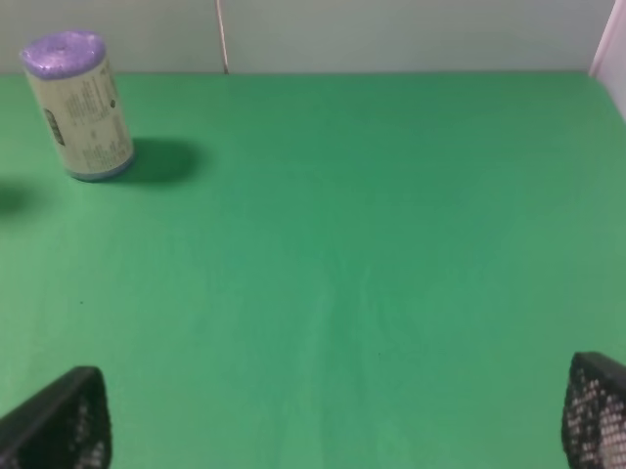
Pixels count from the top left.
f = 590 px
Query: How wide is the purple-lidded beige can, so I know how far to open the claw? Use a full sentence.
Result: The breadth of the purple-lidded beige can is about 58 millimetres.
